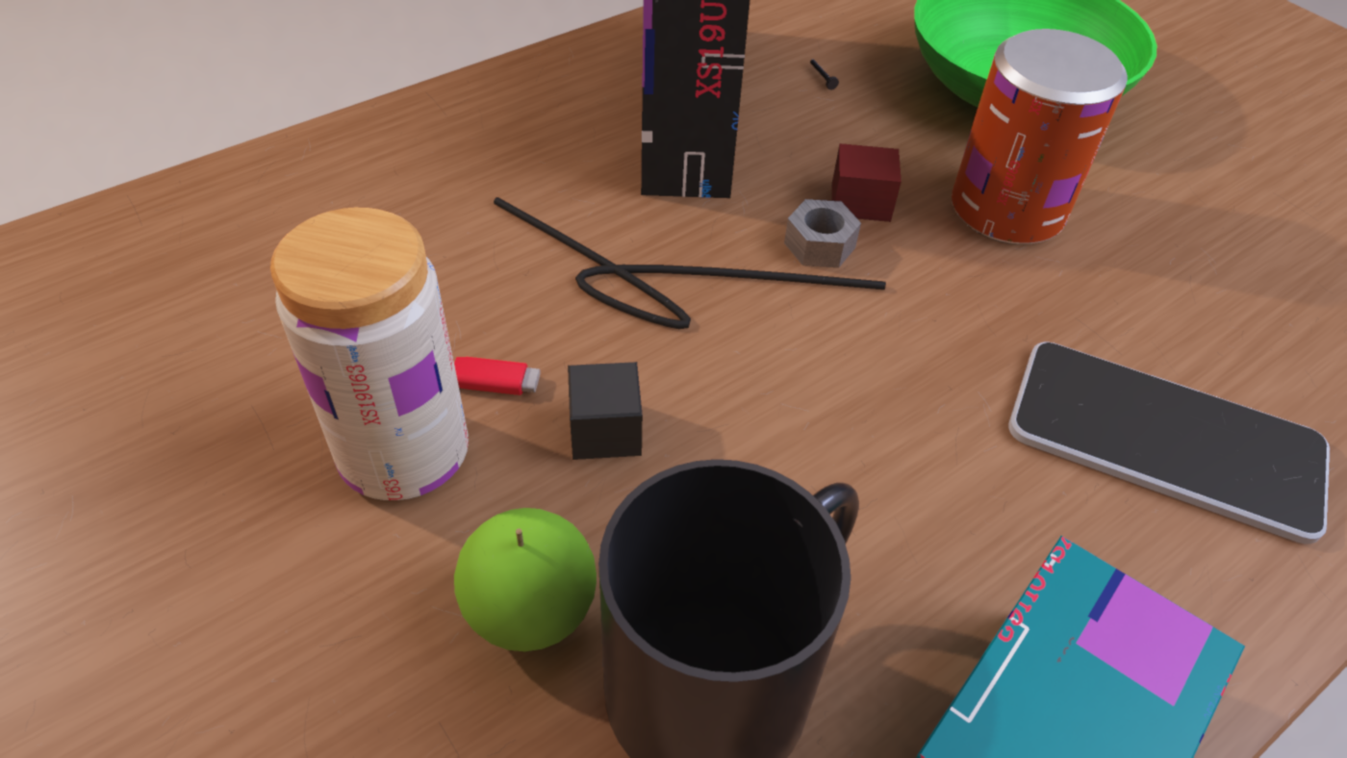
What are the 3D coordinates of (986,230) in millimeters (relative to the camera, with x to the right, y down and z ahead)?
(196, -93, 623)

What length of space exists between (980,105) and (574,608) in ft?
1.270

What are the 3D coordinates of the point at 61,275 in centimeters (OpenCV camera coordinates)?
(-35.7, -6.0, 58.1)

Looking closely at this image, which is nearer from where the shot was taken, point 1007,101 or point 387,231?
point 387,231

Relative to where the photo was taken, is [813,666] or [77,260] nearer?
[813,666]

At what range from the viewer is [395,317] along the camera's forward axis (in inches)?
15.85

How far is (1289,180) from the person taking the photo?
681mm

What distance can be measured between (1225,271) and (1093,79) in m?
0.161

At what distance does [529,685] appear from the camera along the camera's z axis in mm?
429

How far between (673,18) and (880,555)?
310mm

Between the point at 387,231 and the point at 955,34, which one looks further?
the point at 955,34

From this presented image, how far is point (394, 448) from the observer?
451 millimetres

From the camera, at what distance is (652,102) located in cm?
59.3

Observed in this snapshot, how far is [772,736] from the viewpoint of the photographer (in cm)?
37.0

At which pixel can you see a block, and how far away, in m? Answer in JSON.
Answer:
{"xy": [867, 181], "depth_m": 0.616}

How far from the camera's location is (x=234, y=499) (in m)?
0.485

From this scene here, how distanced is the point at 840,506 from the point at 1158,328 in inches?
11.91

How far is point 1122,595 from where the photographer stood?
0.389 m
